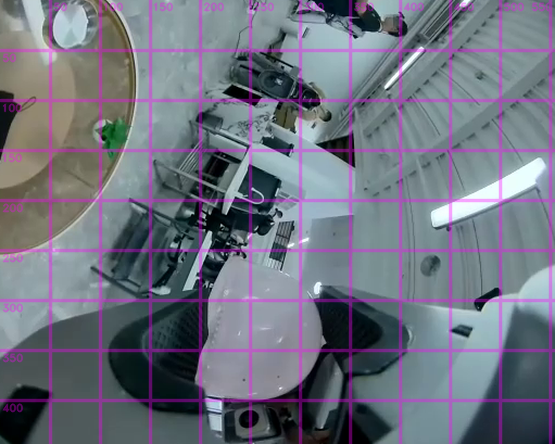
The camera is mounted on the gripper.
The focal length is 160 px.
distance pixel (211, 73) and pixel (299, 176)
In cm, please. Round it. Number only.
169
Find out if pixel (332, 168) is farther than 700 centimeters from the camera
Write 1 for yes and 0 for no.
0
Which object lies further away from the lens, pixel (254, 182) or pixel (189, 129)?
pixel (254, 182)
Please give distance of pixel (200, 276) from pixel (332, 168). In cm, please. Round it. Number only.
278
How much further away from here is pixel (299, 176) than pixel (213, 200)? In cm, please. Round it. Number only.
42
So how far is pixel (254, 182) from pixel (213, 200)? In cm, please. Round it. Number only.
65
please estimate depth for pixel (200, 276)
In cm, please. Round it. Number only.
147
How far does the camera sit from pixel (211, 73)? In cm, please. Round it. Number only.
130
